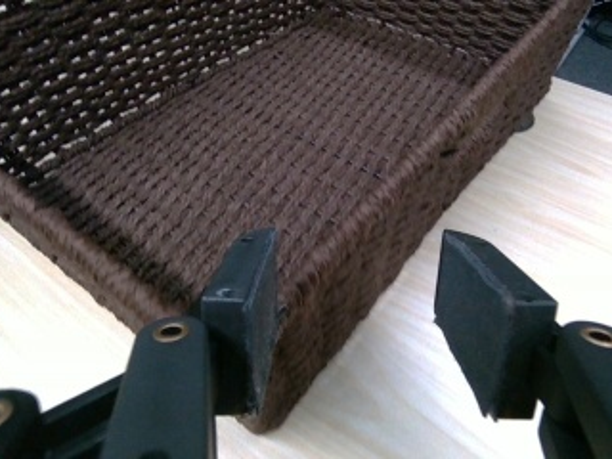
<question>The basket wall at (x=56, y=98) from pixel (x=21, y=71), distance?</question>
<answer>2.7 centimeters</answer>
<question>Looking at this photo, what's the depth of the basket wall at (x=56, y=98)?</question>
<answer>30.6 centimeters</answer>
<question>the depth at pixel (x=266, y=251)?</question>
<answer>9.1 centimeters</answer>
